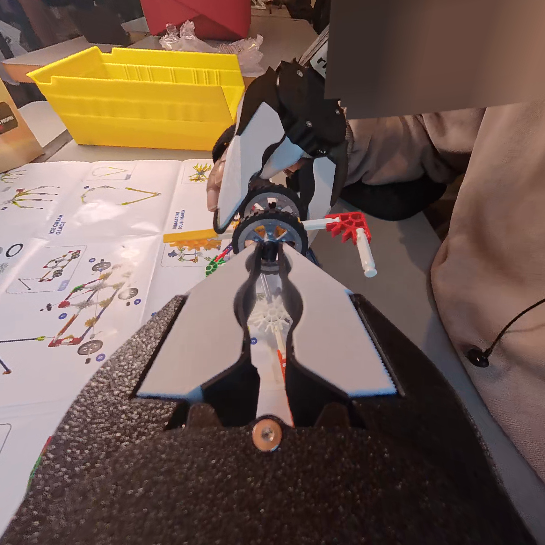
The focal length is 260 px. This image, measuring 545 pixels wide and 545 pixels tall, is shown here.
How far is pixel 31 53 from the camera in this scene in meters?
0.604

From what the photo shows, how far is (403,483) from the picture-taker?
1.78 inches

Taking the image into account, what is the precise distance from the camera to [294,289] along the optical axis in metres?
0.101

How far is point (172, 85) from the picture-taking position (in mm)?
379

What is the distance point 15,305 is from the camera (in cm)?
24.3

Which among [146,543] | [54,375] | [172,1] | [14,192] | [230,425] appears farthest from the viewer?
[172,1]

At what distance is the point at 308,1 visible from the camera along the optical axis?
111.46 inches

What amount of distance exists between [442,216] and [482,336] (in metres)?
0.208

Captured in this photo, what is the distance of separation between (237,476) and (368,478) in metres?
0.024

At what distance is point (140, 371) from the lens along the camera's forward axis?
0.227 feet

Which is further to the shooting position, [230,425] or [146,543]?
[230,425]

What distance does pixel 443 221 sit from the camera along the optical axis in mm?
350

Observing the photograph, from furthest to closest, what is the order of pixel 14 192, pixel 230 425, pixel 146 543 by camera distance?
1. pixel 14 192
2. pixel 230 425
3. pixel 146 543

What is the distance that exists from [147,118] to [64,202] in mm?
187

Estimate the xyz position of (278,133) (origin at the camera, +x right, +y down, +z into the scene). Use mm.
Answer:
(4, -100, 186)

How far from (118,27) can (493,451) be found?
50.71 inches

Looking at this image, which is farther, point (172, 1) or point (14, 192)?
point (172, 1)

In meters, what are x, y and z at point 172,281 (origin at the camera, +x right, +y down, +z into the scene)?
(-0.103, 0.010, 0.268)

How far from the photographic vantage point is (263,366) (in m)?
0.214

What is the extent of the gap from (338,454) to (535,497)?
0.222 m

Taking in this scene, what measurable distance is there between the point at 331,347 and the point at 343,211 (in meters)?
0.310

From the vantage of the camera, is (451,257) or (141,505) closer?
(141,505)

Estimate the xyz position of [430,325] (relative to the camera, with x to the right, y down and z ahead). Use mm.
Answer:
(151, 51, 244)
